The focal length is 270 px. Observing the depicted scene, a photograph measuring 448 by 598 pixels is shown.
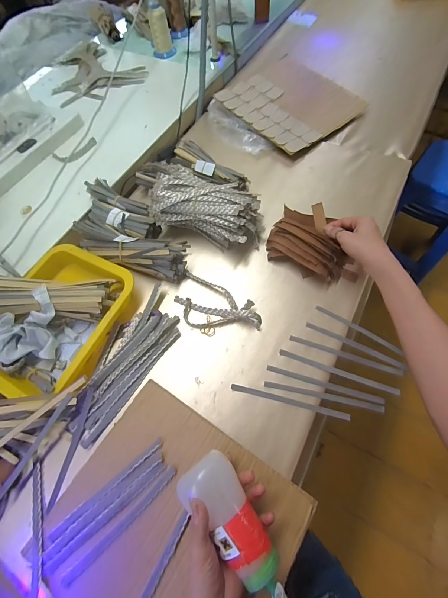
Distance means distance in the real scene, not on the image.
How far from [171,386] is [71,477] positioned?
0.179 metres

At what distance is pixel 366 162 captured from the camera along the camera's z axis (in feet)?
1.961

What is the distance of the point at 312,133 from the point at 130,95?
0.485 meters

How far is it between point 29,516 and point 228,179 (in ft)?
2.087

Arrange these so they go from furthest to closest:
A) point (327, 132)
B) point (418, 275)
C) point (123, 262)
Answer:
point (418, 275) > point (327, 132) > point (123, 262)

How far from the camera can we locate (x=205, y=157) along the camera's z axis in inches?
23.89

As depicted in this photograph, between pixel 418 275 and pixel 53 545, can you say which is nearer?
pixel 53 545

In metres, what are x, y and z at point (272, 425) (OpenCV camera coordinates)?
(0.071, 0.183, 0.397)

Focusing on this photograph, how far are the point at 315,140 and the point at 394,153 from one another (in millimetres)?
182

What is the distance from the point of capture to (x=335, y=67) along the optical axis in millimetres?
791

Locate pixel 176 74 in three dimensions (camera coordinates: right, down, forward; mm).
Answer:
(-128, -606, 744)

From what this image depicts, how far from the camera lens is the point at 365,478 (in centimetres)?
93.3

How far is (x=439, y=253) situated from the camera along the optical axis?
1028 mm

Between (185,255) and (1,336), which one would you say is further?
(185,255)

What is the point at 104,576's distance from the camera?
335mm

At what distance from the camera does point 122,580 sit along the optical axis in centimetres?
33.2

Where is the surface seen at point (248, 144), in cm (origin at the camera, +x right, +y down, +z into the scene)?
(5.8, -36.2, 64.5)

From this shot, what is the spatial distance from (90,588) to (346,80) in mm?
1156

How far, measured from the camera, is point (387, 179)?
1.848ft

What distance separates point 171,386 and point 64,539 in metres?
0.221

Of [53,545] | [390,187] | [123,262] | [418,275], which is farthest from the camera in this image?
[418,275]

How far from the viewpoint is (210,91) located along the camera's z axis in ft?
2.382

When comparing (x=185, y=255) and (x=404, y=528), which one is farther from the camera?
(x=404, y=528)
